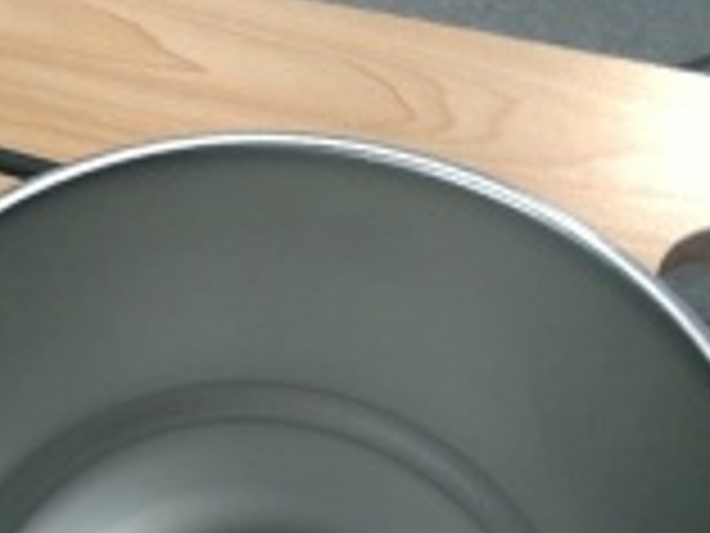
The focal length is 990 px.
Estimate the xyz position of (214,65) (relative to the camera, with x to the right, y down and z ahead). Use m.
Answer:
(-0.048, -0.067, 0.332)

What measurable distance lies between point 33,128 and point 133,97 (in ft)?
0.11

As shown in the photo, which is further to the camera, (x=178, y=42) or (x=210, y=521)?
(x=178, y=42)

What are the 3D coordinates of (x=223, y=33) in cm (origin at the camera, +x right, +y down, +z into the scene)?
(-4.6, -8.0, 34.3)

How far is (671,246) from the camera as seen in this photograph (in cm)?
28.8

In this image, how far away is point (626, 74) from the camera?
336 mm

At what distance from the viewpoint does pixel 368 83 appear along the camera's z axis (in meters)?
0.33

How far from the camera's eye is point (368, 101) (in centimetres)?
32.2

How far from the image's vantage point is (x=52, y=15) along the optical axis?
34.8 centimetres

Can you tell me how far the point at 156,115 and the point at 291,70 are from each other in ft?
0.16

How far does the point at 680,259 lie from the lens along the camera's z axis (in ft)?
0.96

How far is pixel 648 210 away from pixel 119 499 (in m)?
0.23

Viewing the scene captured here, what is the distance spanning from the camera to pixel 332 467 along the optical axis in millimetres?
101

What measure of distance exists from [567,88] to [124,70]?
5.62 inches

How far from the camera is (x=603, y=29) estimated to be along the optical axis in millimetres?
1420

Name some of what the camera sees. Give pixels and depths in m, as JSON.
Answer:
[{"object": "shiny metal cup", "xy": [287, 512], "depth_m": 0.103}]
